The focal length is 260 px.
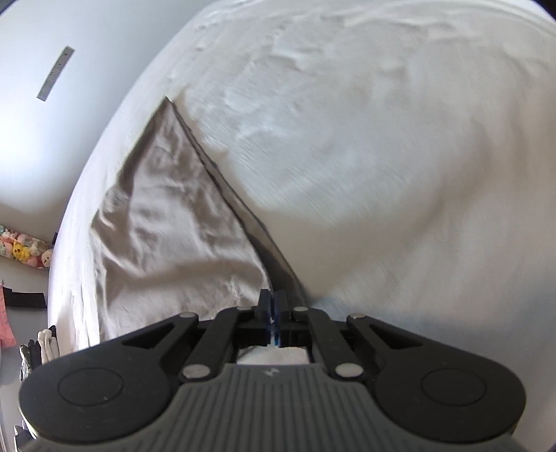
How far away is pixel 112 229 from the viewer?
45.9 cm

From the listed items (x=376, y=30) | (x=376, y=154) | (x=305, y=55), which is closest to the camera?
(x=376, y=154)

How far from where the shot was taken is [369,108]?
0.631ft

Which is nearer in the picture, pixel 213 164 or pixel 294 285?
pixel 294 285

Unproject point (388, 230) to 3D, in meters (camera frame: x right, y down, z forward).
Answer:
(0.075, -0.001, 0.157)

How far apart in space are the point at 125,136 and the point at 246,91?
0.53m

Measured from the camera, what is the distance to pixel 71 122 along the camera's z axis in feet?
4.58

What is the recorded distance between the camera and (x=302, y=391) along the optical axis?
4.9cm

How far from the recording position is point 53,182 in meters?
1.57

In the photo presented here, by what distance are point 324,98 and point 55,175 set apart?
2.31 meters

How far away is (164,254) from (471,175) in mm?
328

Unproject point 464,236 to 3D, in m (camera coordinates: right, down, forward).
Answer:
(0.116, 0.002, 0.125)

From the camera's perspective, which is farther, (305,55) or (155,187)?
(155,187)

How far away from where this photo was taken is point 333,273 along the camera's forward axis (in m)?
0.17

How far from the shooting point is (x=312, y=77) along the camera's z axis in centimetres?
24.6

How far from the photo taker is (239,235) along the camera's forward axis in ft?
0.77

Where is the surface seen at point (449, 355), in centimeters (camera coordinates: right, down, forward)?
(4.8, 3.4, 5.3)

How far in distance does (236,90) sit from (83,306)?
61.2 cm

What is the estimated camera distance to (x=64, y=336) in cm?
62.2

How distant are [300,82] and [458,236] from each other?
22.7 centimetres

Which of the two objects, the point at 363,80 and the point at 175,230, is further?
the point at 175,230

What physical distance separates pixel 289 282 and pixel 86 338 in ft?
1.90

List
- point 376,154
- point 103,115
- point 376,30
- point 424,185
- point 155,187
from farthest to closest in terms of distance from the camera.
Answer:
point 103,115, point 155,187, point 376,30, point 376,154, point 424,185
